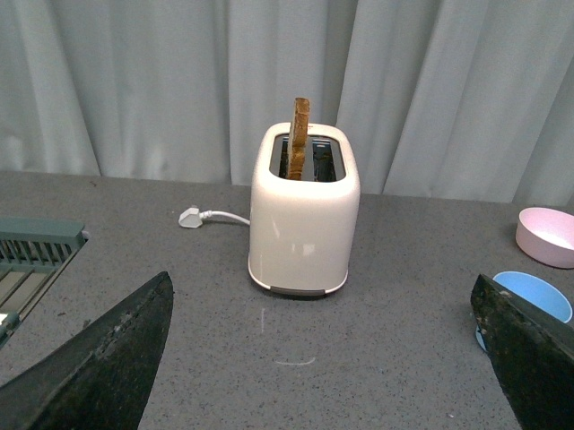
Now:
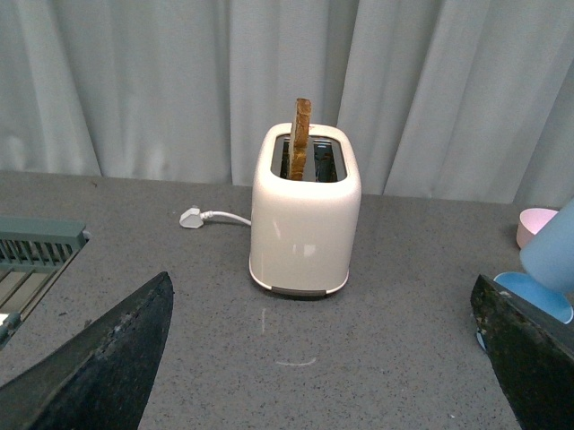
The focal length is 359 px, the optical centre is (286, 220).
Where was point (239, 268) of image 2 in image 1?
[238, 267]
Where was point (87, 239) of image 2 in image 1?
[86, 239]
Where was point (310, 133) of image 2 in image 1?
[309, 132]
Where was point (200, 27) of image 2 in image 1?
[199, 26]
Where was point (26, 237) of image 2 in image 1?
[25, 237]
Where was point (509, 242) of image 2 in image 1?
[509, 241]
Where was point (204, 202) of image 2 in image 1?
[204, 201]
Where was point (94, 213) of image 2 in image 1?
[93, 213]
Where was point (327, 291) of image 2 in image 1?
[326, 291]
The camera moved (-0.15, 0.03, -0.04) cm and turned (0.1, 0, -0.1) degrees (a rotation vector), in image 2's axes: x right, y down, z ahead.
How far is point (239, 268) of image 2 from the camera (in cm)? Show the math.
Same point in image 1: (238, 267)
Lens distortion: small
Without the rotation = (238, 267) rotated by (-0.1, 0, 0.1) degrees = (238, 268)
Disparity in x = 238 - 239 = -1 px, too small to triangulate
Estimated depth ≈ 51.5 cm
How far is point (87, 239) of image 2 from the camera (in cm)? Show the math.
Same point in image 1: (86, 239)
Lens distortion: small
Without the rotation = (86, 239) rotated by (-0.1, 0, 0.1) degrees = (86, 239)
Disparity in x = 86 - 87 = -1 px, too small to triangulate
Estimated depth ≈ 57.8 cm
